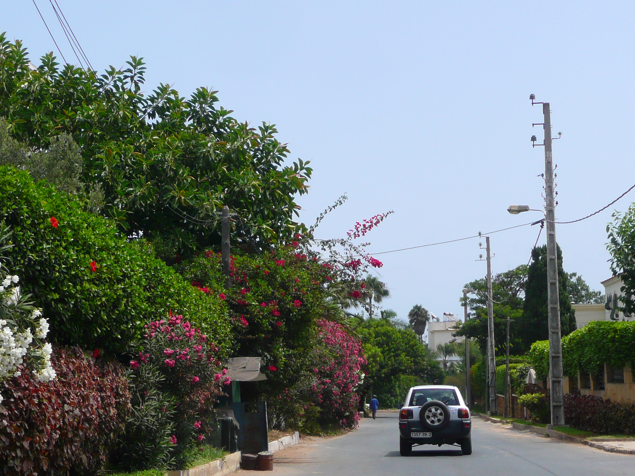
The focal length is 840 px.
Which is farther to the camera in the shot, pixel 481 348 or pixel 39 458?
pixel 481 348

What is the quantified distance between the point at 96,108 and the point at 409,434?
41.1 feet

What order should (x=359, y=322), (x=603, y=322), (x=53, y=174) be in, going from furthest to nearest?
(x=359, y=322), (x=603, y=322), (x=53, y=174)

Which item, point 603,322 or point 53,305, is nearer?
point 53,305

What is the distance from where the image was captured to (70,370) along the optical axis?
10345 millimetres

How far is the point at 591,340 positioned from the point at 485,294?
1283 inches

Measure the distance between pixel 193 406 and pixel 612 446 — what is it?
12.7 m

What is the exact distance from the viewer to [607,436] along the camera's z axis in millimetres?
26149

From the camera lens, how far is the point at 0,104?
22355 mm

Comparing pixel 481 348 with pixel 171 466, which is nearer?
pixel 171 466

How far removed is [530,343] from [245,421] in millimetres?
50039

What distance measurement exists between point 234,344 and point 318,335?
288 inches

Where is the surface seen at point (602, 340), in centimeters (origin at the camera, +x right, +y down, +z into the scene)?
(993, 359, 3013)

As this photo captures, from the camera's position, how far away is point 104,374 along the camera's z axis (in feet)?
38.6

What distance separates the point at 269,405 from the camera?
81.0 feet

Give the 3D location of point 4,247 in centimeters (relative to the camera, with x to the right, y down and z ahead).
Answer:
(-265, 8, 700)

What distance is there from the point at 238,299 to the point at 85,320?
9.27 metres

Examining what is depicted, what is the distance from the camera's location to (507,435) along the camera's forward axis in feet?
106

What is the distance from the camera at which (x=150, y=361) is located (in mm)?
13775

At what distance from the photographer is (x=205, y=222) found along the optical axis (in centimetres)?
2417

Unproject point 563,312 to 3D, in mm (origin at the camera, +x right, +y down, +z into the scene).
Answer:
(16489, 5054, 57713)

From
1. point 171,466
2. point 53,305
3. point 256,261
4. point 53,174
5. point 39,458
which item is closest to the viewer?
point 39,458

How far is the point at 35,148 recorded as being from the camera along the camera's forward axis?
69.9ft
